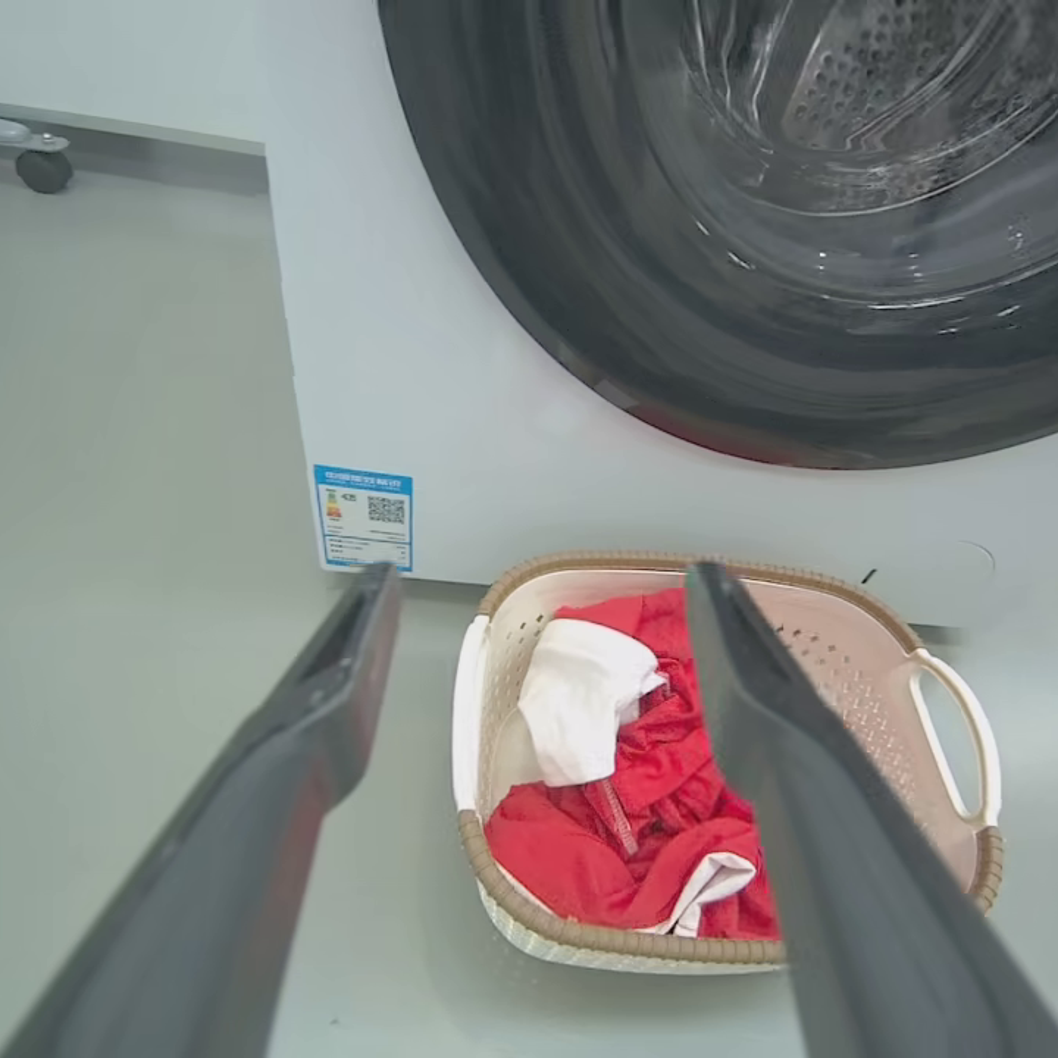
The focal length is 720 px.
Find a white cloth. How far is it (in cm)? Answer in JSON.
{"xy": [592, 673], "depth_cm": 43.8}
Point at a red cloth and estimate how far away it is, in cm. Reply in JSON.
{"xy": [600, 842], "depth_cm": 44.0}
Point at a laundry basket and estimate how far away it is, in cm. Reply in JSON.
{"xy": [854, 644], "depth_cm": 50.6}
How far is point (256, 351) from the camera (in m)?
0.830
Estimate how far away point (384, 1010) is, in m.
0.429
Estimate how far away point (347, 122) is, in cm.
34.0
